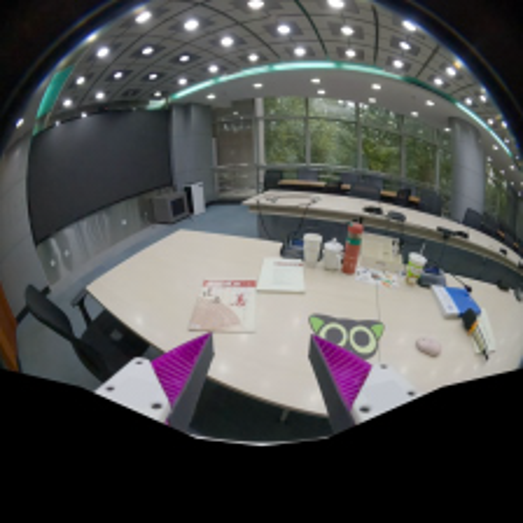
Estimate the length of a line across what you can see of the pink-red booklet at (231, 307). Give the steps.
Real size ≈ 20.9 cm
Edges: (194, 307), (253, 307)
Size in the image = 253 − 194 = 59 px
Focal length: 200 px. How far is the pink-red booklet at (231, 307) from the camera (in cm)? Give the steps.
Distance from the camera = focal length × real size ÷ size in the image = 200 × 20.9 ÷ 59 = 70.8 cm
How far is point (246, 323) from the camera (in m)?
0.616
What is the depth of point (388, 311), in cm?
61.8
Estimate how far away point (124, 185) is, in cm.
319.9
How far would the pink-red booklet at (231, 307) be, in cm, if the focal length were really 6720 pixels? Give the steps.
Distance from the camera = focal length × real size ÷ size in the image = 6720 × 20.9 ÷ 59 = 2380.5 cm
